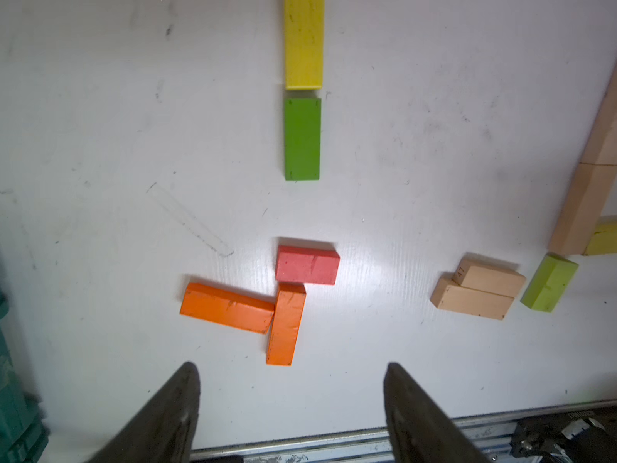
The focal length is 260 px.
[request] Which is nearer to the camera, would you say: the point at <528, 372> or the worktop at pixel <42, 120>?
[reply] The worktop at pixel <42, 120>
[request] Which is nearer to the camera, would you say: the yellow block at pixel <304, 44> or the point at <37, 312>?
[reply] The yellow block at pixel <304, 44>
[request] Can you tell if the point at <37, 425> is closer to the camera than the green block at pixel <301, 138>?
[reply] No
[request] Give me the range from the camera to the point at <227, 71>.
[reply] 20cm
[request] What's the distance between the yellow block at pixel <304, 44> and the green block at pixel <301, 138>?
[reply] 6cm
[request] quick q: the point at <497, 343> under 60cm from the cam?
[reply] Yes
